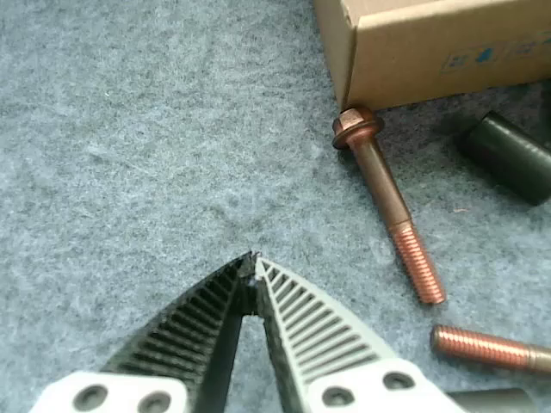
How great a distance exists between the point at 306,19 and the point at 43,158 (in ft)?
0.421

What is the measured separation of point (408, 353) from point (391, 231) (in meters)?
0.042

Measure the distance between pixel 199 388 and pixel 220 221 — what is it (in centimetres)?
8.0

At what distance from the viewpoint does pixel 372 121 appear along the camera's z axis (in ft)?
0.462

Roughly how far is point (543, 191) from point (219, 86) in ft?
0.420

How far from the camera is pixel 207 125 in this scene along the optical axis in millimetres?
162

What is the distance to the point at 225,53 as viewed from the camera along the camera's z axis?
0.170 metres

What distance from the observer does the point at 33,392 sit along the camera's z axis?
0.463 feet

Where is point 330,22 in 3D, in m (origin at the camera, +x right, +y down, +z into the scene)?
(0.019, -0.064, 0.136)

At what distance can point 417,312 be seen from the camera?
135 millimetres

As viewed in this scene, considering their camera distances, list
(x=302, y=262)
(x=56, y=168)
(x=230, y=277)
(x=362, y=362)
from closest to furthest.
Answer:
1. (x=362, y=362)
2. (x=230, y=277)
3. (x=302, y=262)
4. (x=56, y=168)

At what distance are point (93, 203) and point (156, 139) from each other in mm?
36

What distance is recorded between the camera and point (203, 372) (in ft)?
0.263

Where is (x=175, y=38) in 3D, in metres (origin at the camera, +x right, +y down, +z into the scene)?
(-0.045, -0.075, 0.175)

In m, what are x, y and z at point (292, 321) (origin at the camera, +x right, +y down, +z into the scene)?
(0.004, 0.028, 0.094)

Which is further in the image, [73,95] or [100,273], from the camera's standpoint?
[73,95]

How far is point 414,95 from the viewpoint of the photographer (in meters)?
0.147

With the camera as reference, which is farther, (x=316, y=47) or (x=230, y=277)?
(x=316, y=47)

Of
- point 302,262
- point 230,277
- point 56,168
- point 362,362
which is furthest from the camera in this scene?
point 56,168

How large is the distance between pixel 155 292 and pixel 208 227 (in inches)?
1.23

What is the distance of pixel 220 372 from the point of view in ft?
0.300

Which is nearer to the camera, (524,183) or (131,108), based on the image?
(524,183)

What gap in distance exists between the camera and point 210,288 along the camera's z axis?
0.365 feet
